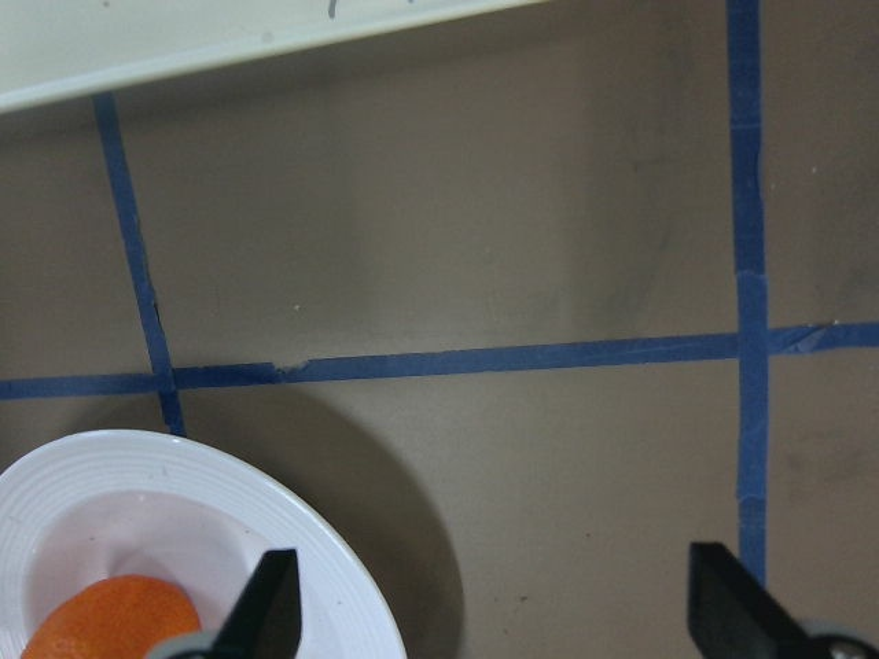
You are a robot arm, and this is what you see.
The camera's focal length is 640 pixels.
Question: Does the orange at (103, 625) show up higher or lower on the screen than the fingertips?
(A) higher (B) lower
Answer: B

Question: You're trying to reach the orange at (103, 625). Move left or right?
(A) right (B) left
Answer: B

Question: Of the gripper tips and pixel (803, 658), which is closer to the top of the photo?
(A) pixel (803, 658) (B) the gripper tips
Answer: B

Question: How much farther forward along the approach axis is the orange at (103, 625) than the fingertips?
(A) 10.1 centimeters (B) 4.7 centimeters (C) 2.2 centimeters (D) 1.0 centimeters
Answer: A

